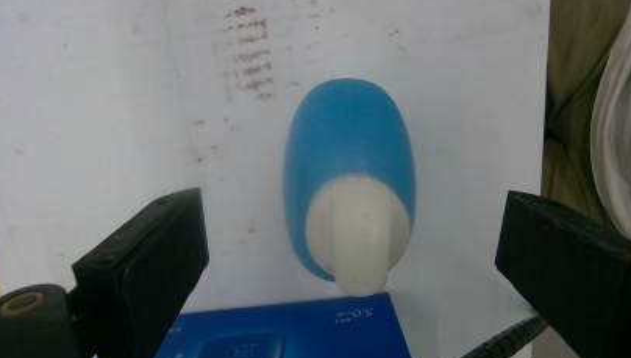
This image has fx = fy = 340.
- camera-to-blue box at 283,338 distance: 27.7 cm
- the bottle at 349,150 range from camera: 12.7 cm
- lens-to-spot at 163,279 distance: 7.4 cm
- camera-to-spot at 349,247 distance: 9.9 cm
